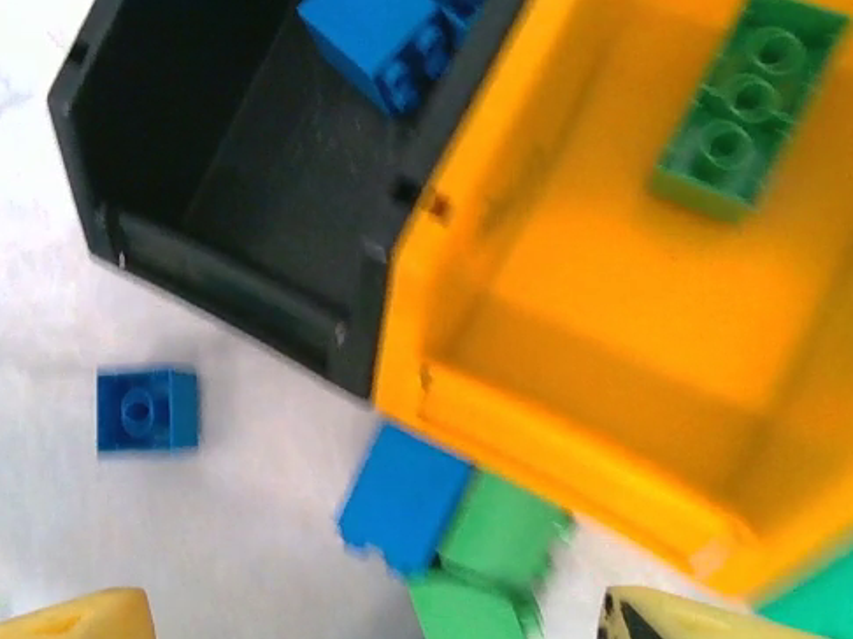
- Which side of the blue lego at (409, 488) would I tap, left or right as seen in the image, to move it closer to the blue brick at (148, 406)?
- right
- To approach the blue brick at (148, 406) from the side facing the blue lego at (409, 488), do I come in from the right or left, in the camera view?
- right
